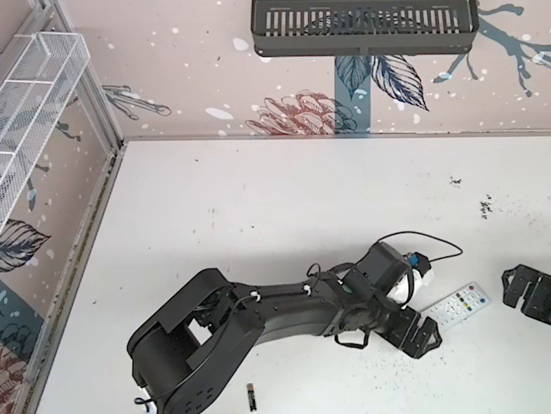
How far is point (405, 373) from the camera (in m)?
0.874
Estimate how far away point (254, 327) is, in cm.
49.6
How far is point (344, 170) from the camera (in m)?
1.194
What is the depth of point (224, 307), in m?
0.540
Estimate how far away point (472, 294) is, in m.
0.954
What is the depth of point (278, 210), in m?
1.113
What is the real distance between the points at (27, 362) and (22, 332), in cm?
6.0
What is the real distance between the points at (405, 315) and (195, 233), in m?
0.500
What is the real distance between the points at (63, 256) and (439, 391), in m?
0.814
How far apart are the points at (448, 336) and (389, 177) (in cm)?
39.8
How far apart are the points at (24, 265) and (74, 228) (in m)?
0.204
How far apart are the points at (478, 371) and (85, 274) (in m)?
0.774
